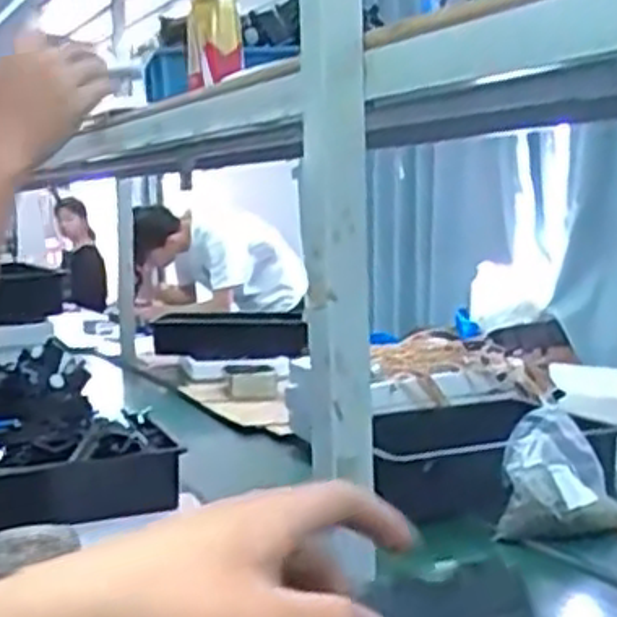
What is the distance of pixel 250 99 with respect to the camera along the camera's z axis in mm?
1073

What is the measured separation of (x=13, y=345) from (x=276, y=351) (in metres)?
0.782

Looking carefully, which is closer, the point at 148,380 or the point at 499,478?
the point at 499,478

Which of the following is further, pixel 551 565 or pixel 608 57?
pixel 551 565

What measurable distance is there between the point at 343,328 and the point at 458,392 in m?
1.020

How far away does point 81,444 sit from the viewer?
55.93 inches

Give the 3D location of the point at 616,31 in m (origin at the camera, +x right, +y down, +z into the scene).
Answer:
(0.255, -0.230, 0.811)

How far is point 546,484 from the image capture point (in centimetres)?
133.9

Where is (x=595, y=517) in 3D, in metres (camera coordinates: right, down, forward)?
(0.381, 0.277, 1.323)

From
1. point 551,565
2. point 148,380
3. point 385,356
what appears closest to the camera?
point 551,565

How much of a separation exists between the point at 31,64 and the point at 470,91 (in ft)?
1.409

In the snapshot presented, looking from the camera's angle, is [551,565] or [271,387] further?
[271,387]

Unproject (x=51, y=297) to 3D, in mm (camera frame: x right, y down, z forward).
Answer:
(-548, -22, 2031)

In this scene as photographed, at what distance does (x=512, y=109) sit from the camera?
0.992 metres

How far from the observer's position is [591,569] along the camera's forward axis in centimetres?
120.0

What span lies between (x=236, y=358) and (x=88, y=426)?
115.1 cm

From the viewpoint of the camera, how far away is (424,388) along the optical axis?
1762mm

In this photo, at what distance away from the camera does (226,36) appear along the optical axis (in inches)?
55.13

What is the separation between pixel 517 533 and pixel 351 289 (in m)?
0.667

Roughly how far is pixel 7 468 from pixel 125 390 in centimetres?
147.3

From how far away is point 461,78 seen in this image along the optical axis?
3.114 ft

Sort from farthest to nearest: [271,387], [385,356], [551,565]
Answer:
[271,387]
[385,356]
[551,565]

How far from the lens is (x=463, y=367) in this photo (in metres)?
1.822
